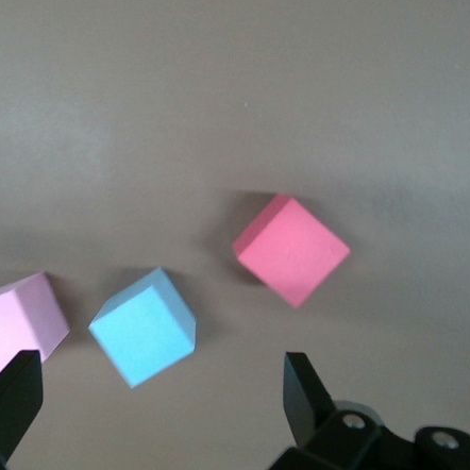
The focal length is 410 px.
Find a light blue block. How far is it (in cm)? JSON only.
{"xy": [144, 326], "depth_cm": 31.4}
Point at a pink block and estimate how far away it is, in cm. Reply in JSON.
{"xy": [285, 247], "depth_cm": 30.3}
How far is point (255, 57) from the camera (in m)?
0.342
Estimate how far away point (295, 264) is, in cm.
30.4
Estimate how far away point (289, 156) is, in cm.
35.2
